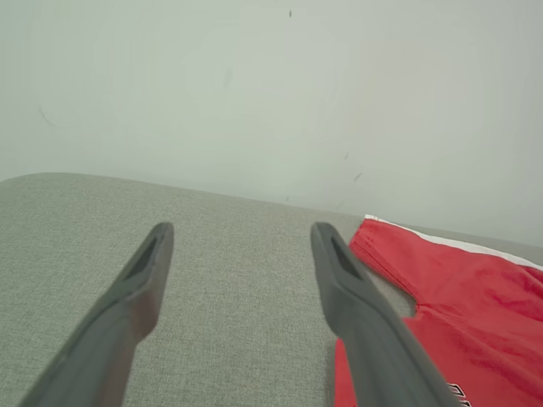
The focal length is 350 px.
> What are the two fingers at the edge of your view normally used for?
They are used for gripping and picking up objects.
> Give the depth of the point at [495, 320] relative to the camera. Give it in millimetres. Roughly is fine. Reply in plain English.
Approximately 315 mm.
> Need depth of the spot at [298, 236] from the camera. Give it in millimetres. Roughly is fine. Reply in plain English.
The depth is 386 mm.
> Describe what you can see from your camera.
Two dark gripper fingers point toward a grey, fabric-like surface with a red piece of fabric lying at the right, in front of a plain pale wall.
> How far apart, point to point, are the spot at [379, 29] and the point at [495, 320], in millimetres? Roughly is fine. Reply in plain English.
Estimated: 416 mm.
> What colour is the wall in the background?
Pale greenish-white
